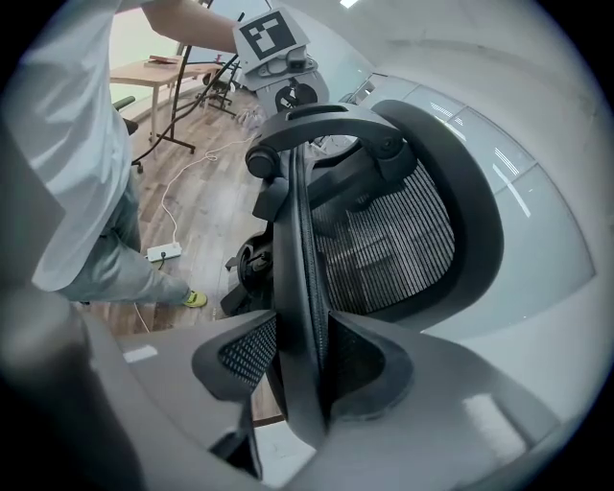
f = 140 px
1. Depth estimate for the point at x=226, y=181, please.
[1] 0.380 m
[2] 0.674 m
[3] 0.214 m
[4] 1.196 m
[4] 1.196 m
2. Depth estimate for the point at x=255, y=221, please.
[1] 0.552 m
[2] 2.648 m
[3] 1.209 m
[3] 1.209 m
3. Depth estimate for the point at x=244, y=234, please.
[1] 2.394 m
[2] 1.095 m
[2] 1.095 m
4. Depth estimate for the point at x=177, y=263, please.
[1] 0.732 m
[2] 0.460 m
[1] 0.732 m
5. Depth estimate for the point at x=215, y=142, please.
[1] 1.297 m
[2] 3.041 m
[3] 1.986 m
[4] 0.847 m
[1] 1.297 m
